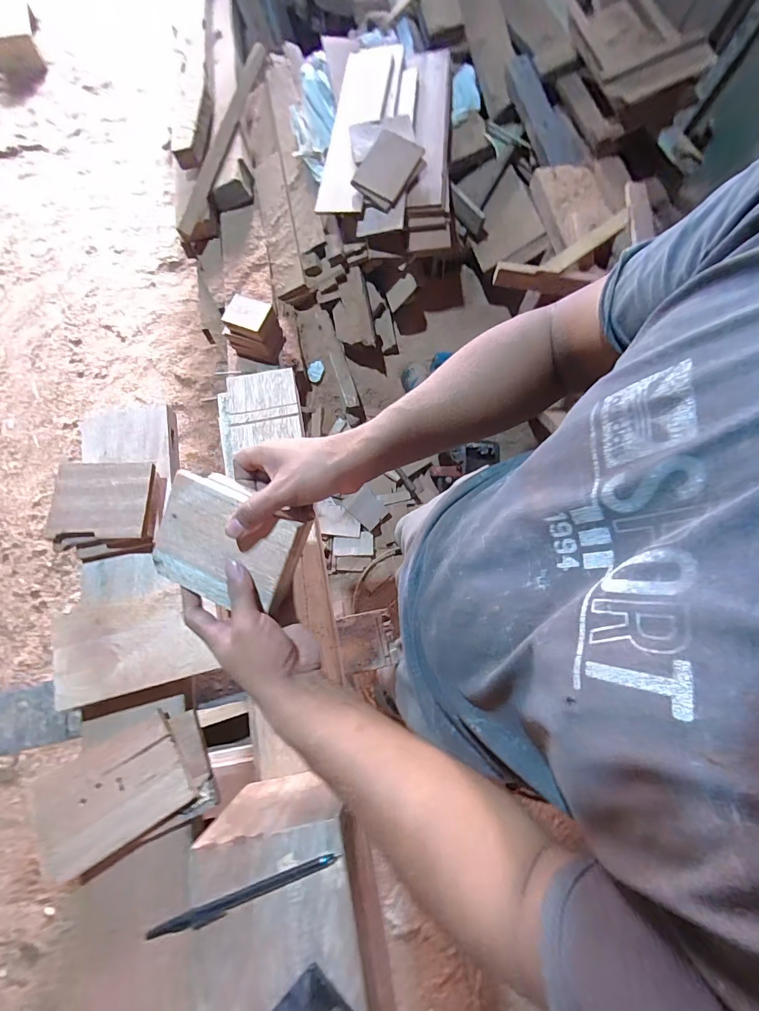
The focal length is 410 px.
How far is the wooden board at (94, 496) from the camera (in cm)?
57.0
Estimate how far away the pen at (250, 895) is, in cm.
33.0
